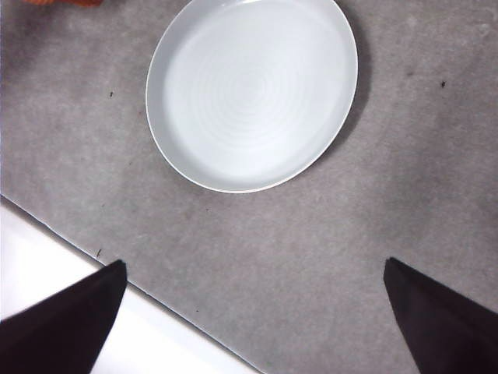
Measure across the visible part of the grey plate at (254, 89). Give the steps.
Real size ≈ 18.2 cm
Opposite edges: (145, 97), (353, 97)
Size in the image = 353 − 145 = 208 px
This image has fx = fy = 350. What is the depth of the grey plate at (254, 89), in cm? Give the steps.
Distance from the camera = focal length × real size ÷ size in the image = 350 × 18.2 ÷ 208 = 30.6 cm
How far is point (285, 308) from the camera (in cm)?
27.4
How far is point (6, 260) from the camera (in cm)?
38.0
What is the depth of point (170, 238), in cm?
31.6
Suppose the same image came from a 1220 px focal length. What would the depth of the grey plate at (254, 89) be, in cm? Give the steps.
Distance from the camera = focal length × real size ÷ size in the image = 1220 × 18.2 ÷ 208 = 106.8 cm
